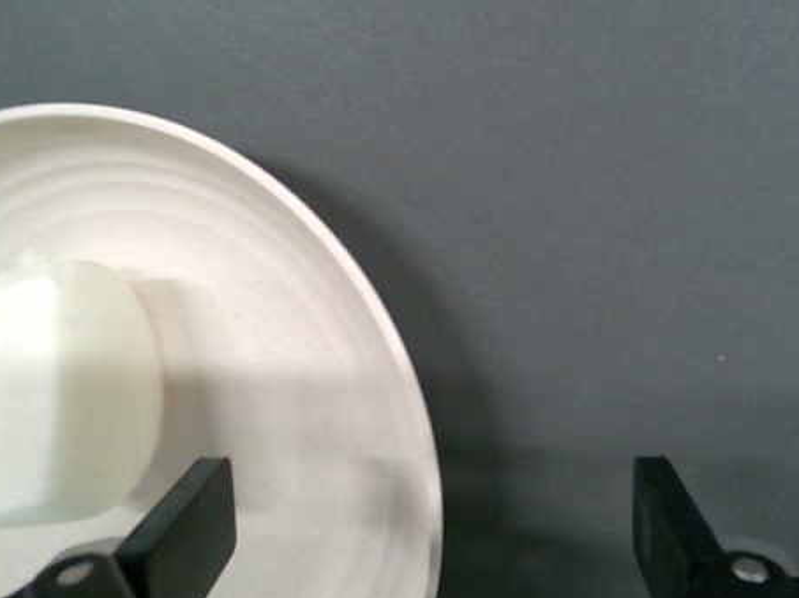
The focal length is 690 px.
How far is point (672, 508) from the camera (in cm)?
12.5
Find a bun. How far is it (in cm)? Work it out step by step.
Pixel: (46, 388)
Endpoints: (48, 263), (48, 523)
Size in pixels = 523 − 263 = 260 px
Actual size ≈ 5.6 cm
Distance from the camera = focal length × actual size ÷ size in pixels = 690 × 5.6 ÷ 260 = 14.9 cm
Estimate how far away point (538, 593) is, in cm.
18.3
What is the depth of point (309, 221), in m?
0.164
